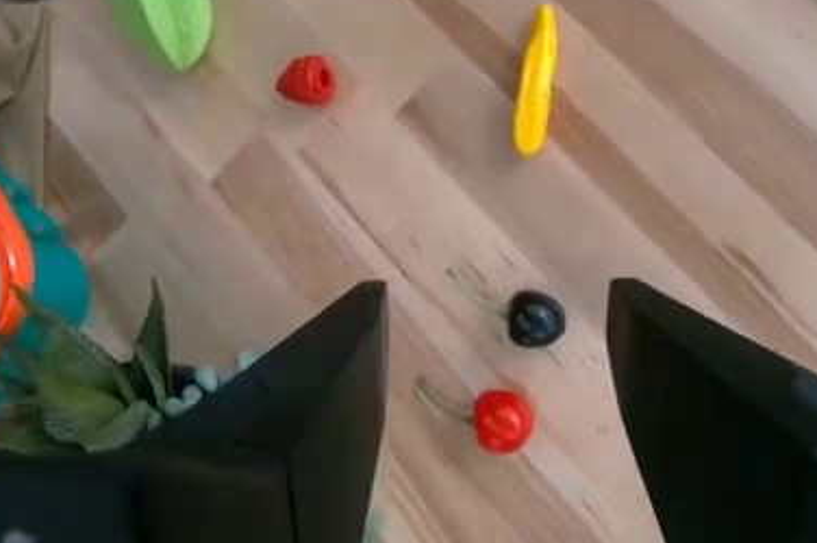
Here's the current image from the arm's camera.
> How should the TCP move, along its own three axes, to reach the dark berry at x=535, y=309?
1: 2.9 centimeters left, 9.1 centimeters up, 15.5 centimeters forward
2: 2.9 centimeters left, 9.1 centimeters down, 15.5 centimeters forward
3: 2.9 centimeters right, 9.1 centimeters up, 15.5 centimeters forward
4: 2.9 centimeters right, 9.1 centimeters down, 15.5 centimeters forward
4
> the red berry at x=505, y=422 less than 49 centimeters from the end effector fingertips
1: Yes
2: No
1
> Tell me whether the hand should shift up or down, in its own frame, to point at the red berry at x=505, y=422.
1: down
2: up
1
